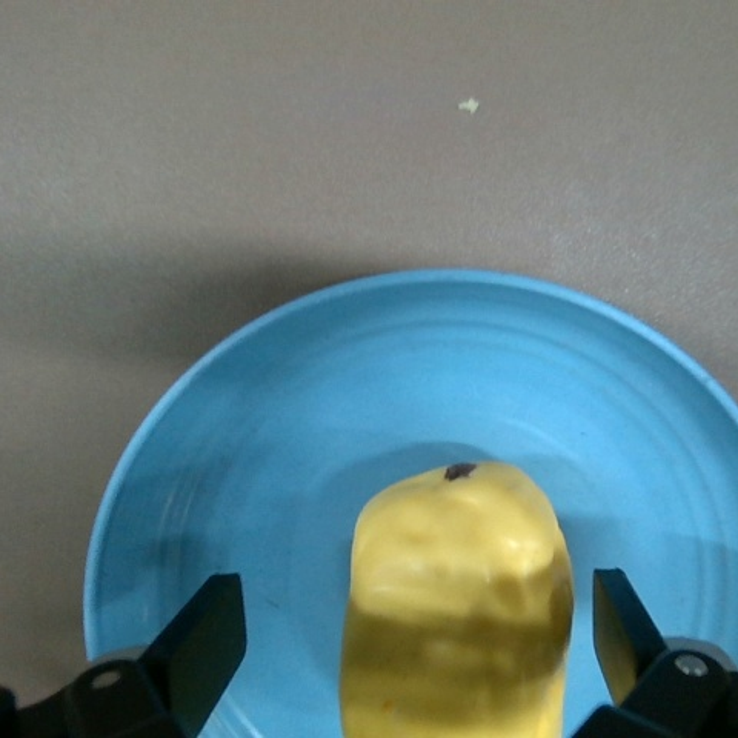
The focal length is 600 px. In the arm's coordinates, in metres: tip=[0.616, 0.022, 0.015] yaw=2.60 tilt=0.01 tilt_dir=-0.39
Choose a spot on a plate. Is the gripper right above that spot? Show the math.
Plate: at (378, 380)
Where the gripper would land: (419, 588)
Offset right in the image ≈ -0.011 m
Offset up in the image ≈ 0.057 m
Image right, in the arm's axes = (cos(yaw), sin(yaw)) = (cos(2.60), sin(2.60)) = (-0.857, 0.516)
Image up, in the arm's axes = (-sin(yaw), cos(yaw)) = (-0.516, -0.857)
Move = offset right · image right + offset up · image up = -0.011 · (-0.857, 0.516) + 0.057 · (-0.516, -0.857) = (-0.020, -0.055) m
Goal = tip + move = (0.616, 0.022) + (-0.020, -0.055) = (0.596, -0.033) m
Length of the move = √((-0.020)² + (-0.055)²) = 0.059 m
Lined up (within 0.02 m)? 0.059 ≥ 0.02, so no
